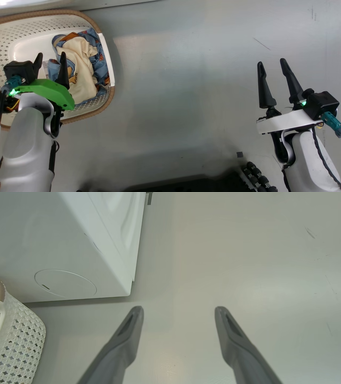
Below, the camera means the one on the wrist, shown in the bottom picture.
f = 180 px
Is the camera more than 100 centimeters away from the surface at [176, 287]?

no

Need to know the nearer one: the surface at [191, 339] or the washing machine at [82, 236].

the washing machine at [82, 236]

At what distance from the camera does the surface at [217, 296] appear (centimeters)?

41.6 centimeters

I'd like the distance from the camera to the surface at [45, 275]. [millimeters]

336 millimeters

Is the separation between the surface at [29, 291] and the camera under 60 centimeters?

yes

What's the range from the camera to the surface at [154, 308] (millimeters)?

419 millimeters

